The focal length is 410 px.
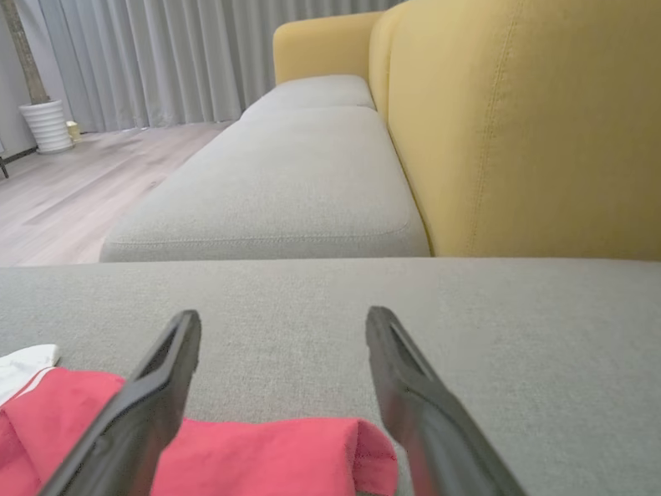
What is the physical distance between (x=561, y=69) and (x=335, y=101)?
1335mm

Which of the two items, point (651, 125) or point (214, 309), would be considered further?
point (651, 125)

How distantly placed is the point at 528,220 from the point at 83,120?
4330 millimetres

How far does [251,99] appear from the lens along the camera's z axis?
3.706 meters

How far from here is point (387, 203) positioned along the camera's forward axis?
71.3cm

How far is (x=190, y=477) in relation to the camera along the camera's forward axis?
180mm

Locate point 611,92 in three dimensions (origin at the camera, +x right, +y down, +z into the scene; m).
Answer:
(0.297, -0.164, 0.487)

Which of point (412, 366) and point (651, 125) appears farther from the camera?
point (651, 125)

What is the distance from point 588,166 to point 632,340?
257 millimetres

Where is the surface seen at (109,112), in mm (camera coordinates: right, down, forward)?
(-2086, -1285, 3762)

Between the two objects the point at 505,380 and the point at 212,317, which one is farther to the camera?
the point at 212,317

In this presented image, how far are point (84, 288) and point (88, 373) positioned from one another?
0.651 feet

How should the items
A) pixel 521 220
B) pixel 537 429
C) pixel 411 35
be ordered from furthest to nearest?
pixel 411 35 → pixel 521 220 → pixel 537 429

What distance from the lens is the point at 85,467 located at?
5.8 centimetres

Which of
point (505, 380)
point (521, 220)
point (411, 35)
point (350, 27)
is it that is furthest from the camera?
point (350, 27)

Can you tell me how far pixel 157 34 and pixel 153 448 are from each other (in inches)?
163.02

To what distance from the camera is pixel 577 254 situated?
1.867 feet

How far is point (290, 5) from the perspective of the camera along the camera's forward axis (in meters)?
3.421

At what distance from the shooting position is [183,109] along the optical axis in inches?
147.59

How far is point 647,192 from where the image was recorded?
0.532m

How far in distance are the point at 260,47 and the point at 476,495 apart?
393.3 cm

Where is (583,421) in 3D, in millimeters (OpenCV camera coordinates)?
(155, 107, 262)

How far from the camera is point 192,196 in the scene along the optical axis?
74.3 cm
